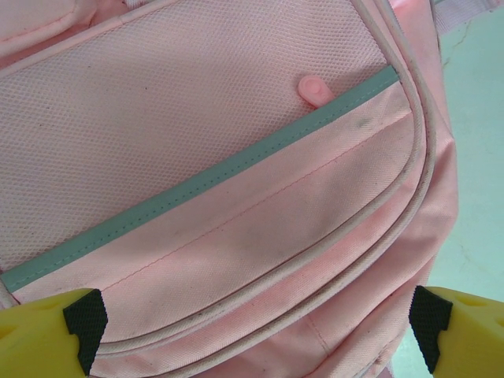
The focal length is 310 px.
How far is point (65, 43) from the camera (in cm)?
14.5
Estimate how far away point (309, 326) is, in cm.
16.0
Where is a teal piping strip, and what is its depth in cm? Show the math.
Position in the image: (84, 243)
Edge pixels: (5, 285), (397, 75)
Apparent size = √((397 − 5)² + (285 − 75)²) = 445 px
Actual size ≈ 21.2 cm
Distance from the camera = focal length × actual size / apparent size = 310 × 21.2 / 445 = 14.8 cm
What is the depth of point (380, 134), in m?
0.17
